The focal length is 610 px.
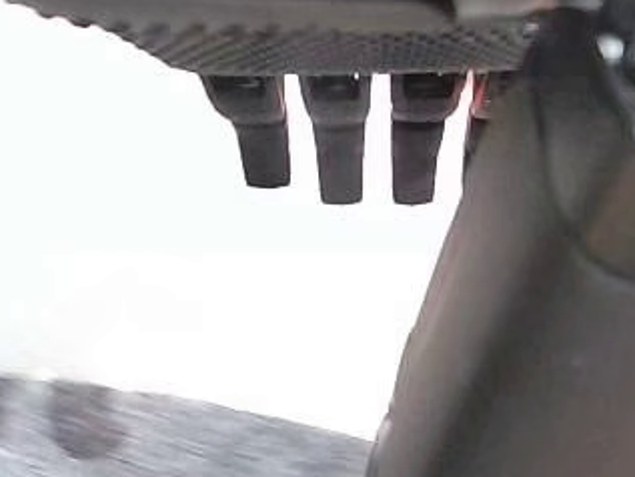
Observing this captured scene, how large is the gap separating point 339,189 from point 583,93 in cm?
13.1

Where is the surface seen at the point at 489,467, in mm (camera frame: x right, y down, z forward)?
(21, 28, 72)

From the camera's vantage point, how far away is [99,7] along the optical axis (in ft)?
0.200

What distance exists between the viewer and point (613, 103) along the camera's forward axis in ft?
0.162

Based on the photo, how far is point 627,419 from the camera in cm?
6.1

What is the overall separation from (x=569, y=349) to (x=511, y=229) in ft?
0.043

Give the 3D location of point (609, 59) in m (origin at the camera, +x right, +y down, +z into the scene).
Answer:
(0.026, -0.016, 0.051)

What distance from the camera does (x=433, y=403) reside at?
76 mm

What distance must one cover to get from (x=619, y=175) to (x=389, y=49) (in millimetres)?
36

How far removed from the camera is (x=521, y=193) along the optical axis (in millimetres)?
59

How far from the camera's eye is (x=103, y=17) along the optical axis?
6.3cm

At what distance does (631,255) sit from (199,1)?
1.83 inches

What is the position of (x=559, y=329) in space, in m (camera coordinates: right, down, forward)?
(0.024, 0.009, 0.058)

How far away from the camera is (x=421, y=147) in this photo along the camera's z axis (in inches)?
6.27

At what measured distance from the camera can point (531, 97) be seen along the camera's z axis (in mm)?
59

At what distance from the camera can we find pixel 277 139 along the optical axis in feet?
0.504
